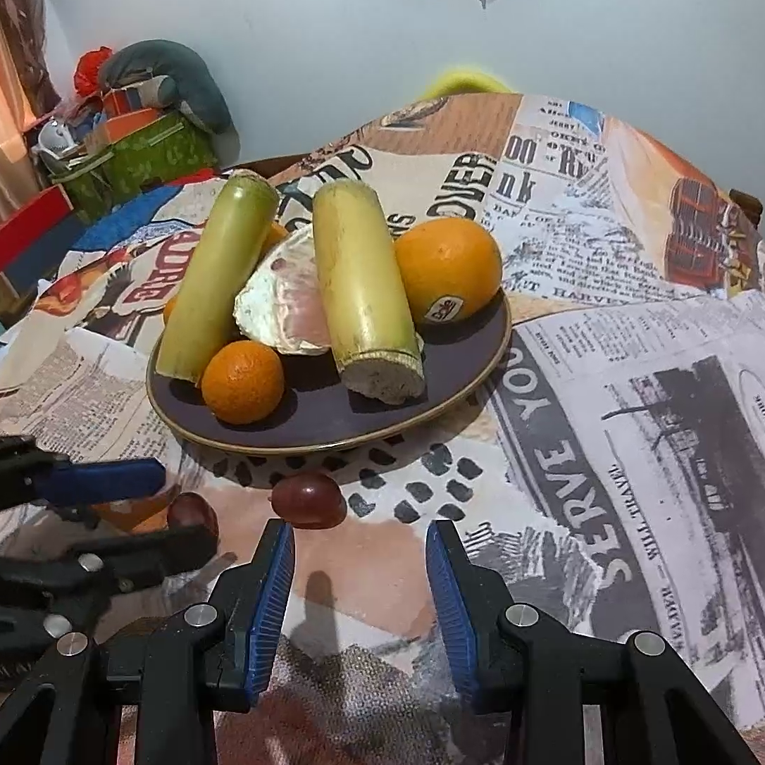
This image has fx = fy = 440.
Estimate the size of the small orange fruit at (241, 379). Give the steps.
Real size ~ 3.6 cm
Opposite edges: (235, 342), (249, 424)
Size in pixels = sqrt((249 - 235)**2 + (424 - 342)**2) = 83 px
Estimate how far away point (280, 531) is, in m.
0.106
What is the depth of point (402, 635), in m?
0.130
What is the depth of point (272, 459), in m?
0.192
